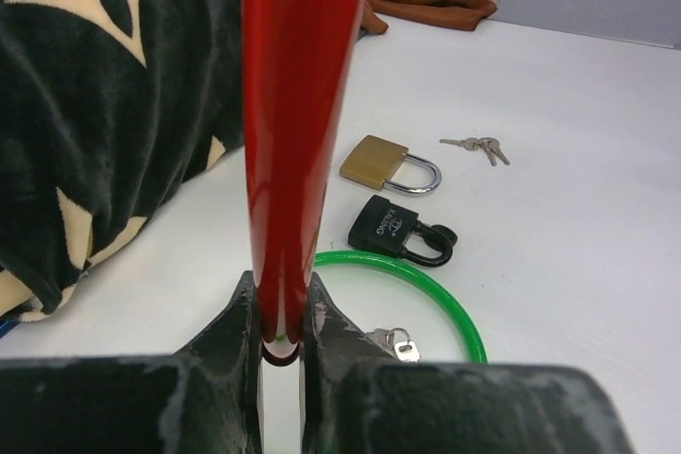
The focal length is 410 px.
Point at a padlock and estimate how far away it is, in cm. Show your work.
Location: (374, 161)
Opposite edges: (351, 153), (437, 186)
Size in pixels = √((437 - 351)² + (186 - 153)²) = 92 px
Real size ≈ 9.8 cm
Depth = focal length × real size / size in pixels = 410 × 9.8 / 92 = 43.7 cm
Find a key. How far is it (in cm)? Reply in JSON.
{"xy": [491, 142], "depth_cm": 45.8}
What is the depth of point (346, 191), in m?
0.437
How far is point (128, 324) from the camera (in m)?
0.365
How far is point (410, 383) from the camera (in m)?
0.033
